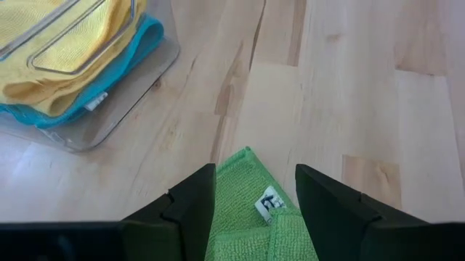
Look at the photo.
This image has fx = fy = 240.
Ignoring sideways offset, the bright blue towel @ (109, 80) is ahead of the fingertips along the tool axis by 115 millimeters.
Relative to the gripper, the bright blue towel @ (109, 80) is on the left.
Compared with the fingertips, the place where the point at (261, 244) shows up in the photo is lower.
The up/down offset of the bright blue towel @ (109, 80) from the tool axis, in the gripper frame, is 29 millimeters up.
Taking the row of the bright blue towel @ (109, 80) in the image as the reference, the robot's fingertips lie below it.
